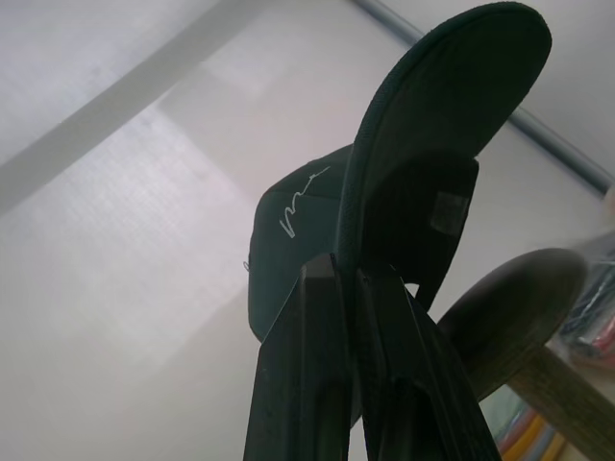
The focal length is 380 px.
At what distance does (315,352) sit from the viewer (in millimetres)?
63

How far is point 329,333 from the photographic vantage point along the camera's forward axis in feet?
0.219

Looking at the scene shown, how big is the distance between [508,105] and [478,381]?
119 millimetres

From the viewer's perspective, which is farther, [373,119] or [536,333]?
[536,333]

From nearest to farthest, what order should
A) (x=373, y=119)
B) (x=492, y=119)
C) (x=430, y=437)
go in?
(x=430, y=437) < (x=373, y=119) < (x=492, y=119)

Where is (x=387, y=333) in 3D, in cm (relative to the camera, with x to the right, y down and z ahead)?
(1.4, 1.8, 6.7)

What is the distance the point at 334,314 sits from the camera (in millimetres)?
70

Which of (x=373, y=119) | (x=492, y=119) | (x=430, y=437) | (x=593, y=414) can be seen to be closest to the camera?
(x=430, y=437)

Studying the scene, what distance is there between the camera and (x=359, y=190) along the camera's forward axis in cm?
8.7

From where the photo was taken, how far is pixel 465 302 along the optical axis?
0.658 feet

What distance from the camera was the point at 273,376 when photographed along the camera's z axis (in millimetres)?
63

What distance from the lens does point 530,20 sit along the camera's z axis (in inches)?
3.92

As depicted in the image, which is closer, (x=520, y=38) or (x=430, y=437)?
(x=430, y=437)

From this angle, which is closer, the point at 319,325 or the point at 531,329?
the point at 319,325

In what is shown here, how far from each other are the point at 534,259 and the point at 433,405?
16.7 centimetres

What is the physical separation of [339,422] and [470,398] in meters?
0.022

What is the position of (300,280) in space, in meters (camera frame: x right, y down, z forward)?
(-0.002, 0.011, 0.079)

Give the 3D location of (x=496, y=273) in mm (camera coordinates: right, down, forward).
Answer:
(100, 23, 203)

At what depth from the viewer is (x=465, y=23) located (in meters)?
0.089

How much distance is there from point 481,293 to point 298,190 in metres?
0.109

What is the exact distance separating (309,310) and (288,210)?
0.106 metres

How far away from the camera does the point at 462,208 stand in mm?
157
